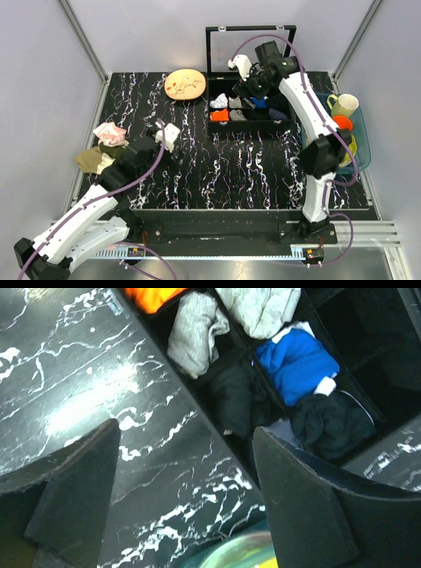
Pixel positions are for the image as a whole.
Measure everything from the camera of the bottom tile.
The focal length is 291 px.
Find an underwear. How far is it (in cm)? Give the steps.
Location: (195, 336)
Edges: (186, 373), (210, 296)
Size in pixels = √((210 − 186)² + (373 − 296)²) = 81 px
True size ≈ 8.3 cm
Depth = focal length × true size / size in pixels = 291 × 8.3 / 81 = 29.8 cm
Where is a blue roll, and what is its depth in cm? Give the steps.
Location: (295, 361)
Edges: (276, 334), (316, 389)
Size in pixels = √((316 − 276)² + (389 − 334)²) = 68 px
True size ≈ 7.2 cm
Depth = focal length × true size / size in pixels = 291 × 7.2 / 68 = 30.8 cm
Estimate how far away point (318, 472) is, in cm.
8.4
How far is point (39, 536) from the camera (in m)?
0.071
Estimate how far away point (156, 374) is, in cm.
35.8
